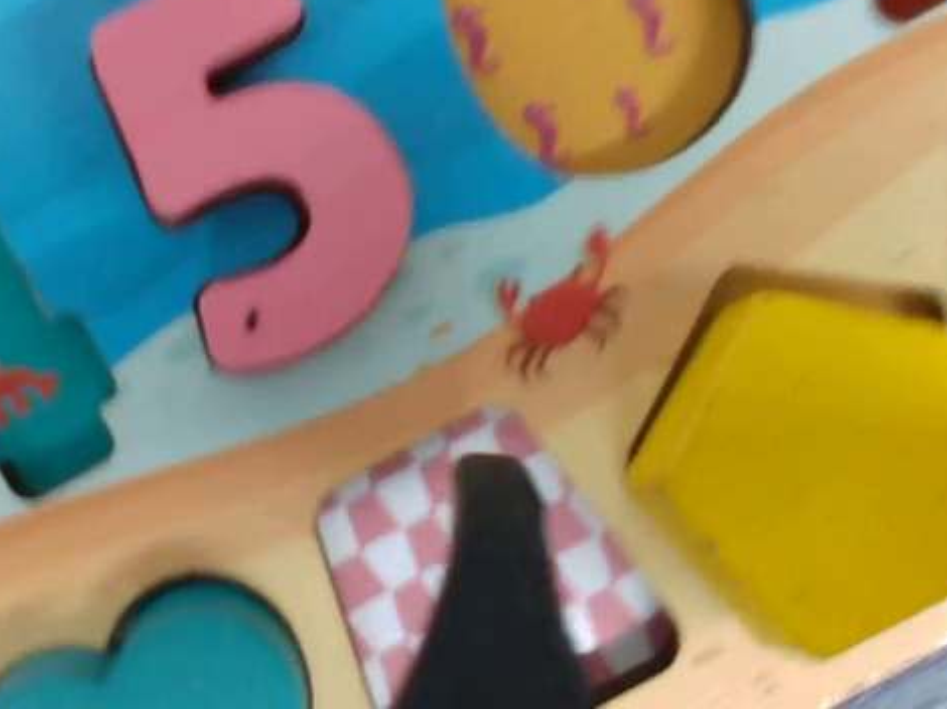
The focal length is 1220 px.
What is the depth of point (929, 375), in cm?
12.0
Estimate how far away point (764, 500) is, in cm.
12.1
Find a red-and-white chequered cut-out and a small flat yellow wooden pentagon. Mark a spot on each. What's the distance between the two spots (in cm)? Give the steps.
Red-and-white chequered cut-out: pixel (395, 518), depth ~ 13.6 cm
Small flat yellow wooden pentagon: pixel (817, 468), depth ~ 12.0 cm
Gap in the image plane ~ 4.1 cm
Depth gap = 13.6 - 12.0 = 1.6 cm
Straight-line distance = sqrt(gap in the image plane**2 + depth gap**2) = sqrt(4.1**2 + 1.6**2) = 4.4 cm
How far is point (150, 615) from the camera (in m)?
0.130
